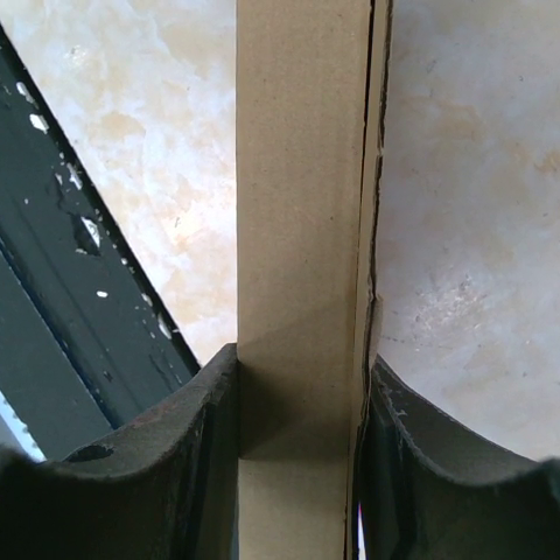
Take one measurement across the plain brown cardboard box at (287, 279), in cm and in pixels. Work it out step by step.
Real size ≈ 3.2 cm
Edges: (238, 278), (370, 281)
Apparent size = √((370 − 238)² + (281 − 278)²) = 132 px
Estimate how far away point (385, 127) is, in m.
0.238
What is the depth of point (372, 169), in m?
0.115
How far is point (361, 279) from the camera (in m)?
0.118
